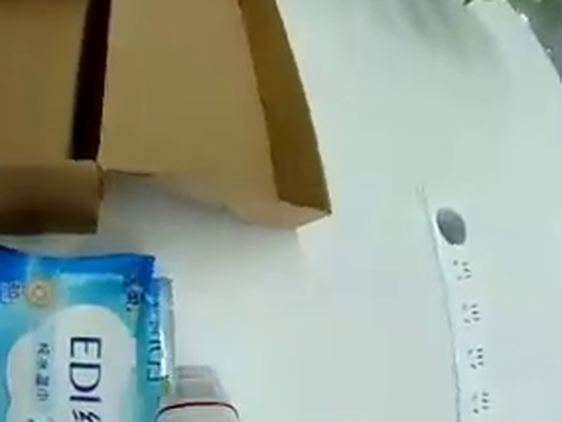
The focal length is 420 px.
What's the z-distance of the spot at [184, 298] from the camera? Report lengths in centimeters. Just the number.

26.7

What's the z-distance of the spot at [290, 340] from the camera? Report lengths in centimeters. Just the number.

28.3

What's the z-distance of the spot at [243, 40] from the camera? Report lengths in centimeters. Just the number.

38.4

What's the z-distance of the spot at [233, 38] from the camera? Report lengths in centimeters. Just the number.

37.3

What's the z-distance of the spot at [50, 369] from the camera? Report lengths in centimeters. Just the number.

18.3

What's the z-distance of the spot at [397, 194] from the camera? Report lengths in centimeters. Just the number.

38.4

